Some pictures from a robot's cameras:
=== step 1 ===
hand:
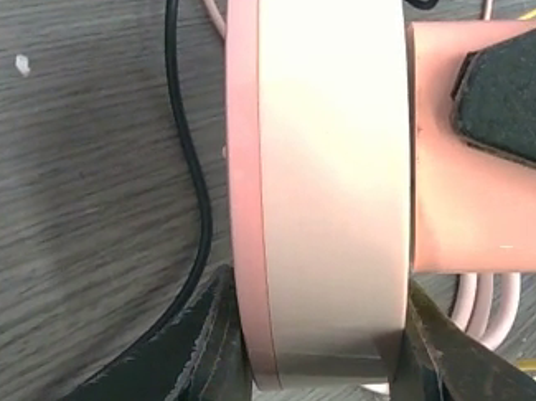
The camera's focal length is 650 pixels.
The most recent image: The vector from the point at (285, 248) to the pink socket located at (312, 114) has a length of 2.1 cm.
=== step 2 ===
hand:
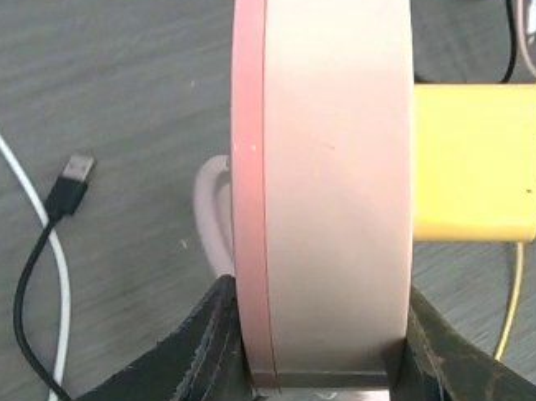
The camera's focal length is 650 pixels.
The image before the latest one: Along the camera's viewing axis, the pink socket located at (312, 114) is 9.6 cm out.
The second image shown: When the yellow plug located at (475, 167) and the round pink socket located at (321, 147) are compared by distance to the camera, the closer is the round pink socket.
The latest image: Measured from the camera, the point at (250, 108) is 9.8 cm away.
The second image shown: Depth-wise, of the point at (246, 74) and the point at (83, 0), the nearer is the point at (246, 74).
